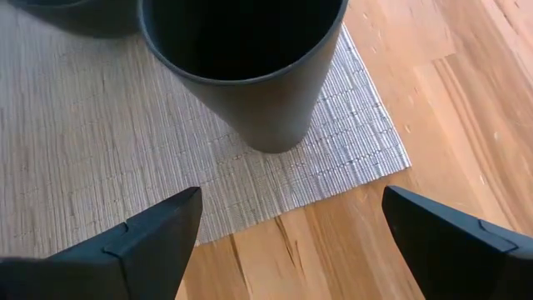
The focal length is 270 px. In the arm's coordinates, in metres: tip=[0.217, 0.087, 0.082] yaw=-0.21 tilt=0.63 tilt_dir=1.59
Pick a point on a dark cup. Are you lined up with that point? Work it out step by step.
Dark cup: at (246, 49)
Going straight down, the gripper lands at: (307, 208)
Offset right in the image ≈ -0.033 m
Offset up in the image ≈ 0.097 m
Image right, in the arm's axes = (cos(yaw), sin(yaw)) = (cos(-0.21), sin(-0.21)) = (0.978, -0.208)
Image up, in the arm's axes = (-sin(yaw), cos(yaw)) = (0.208, 0.978)
Move = offset right · image right + offset up · image up = -0.033 · (0.978, -0.208) + 0.097 · (0.208, 0.978) = (-0.012, 0.102) m
Goal = tip + move = (0.217, 0.087) + (-0.012, 0.102) = (0.205, 0.189) m
Distance to move = √((-0.012)² + 0.102²) = 0.103 m
Lined up (within 0.02 m)? 0.103 ≥ 0.02, so no
